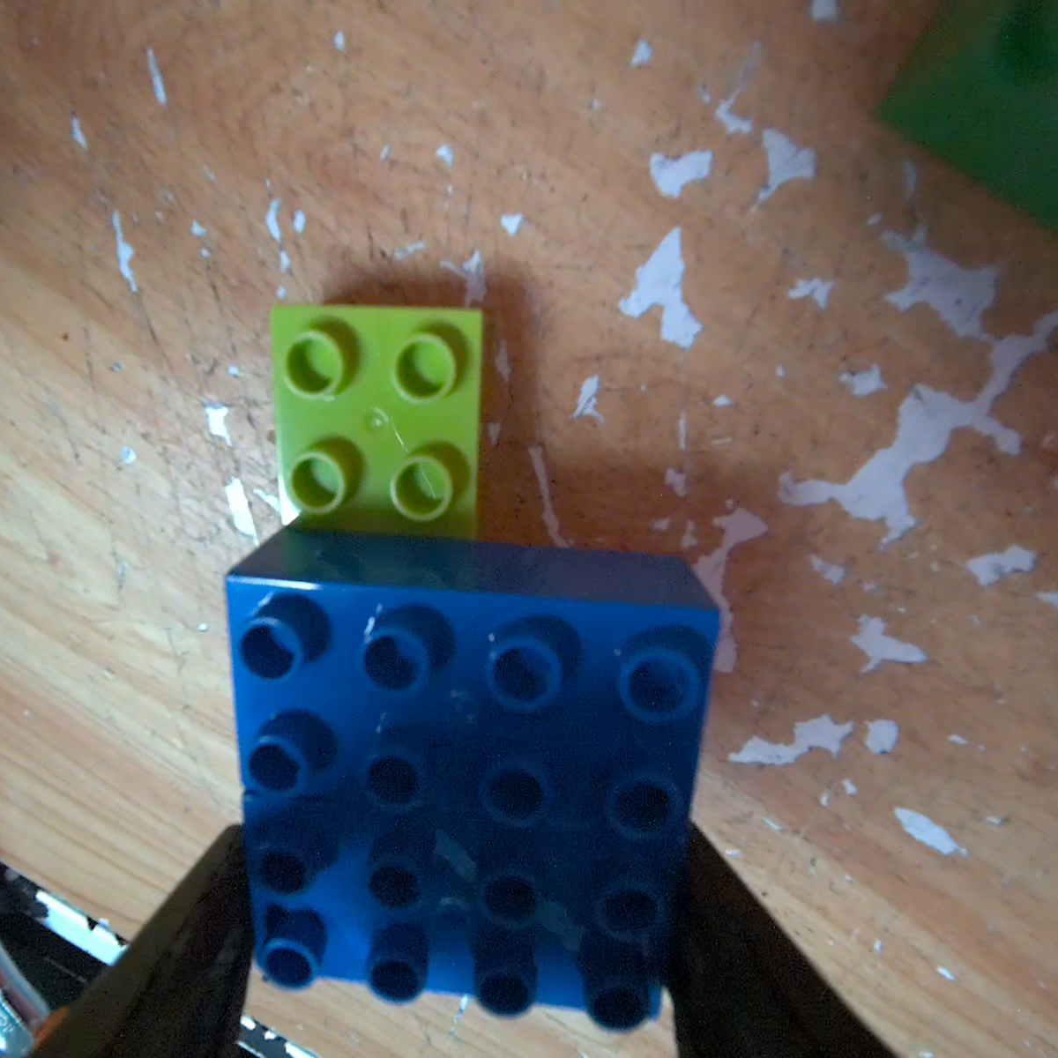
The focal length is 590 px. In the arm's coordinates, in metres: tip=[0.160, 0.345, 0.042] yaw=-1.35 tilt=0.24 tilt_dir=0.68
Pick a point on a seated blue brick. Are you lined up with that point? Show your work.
Seated blue brick: pixel (470, 689)
Where the gripper would land: (466, 856)
Offset right in the image ≈ 0.001 m
Offset up in the image ≈ 0.033 m
Image right, in the arm's axes = (cos(yaw), sin(yaw)) = (cos(-1.35), sin(-1.35)) = (0.219, -0.976)
Image up, in the arm's axes = (-sin(yaw), cos(yaw)) = (0.976, 0.219)
Move = offset right × image right + offset up × image up = 0.001 × (0.219, -0.976) + 0.033 × (0.976, 0.219) = (0.032, 0.006) m
Goal = tip + move = (0.160, 0.345) + (0.032, 0.006) = (0.192, 0.351) m
Distance to move = √(0.032² + 0.006²) = 0.033 m
Lined up (within 0.02 m)? 0.033 ≥ 0.02, so no
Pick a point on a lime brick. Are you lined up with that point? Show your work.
Lime brick: pixel (376, 372)
Where the gripper would land: (466, 856)
Offset right in the image ≈ -0.015 m
Offset up in the image ≈ 0.070 m
Image right, in the arm's axes = (cos(yaw), sin(yaw)) = (cos(-1.35), sin(-1.35)) = (0.219, -0.976)
Image up, in the arm's axes = (-sin(yaw), cos(yaw)) = (0.976, 0.219)
Move = offset right × image right + offset up × image up = -0.015 × (0.219, -0.976) + 0.070 × (0.976, 0.219) = (0.065, 0.030) m
Goal = tip + move = (0.160, 0.345) + (0.065, 0.030) = (0.225, 0.375) m
Distance to move = √(0.065² + 0.030²) = 0.072 m
Lined up (within 0.02 m)? 0.072 ≥ 0.02, so no
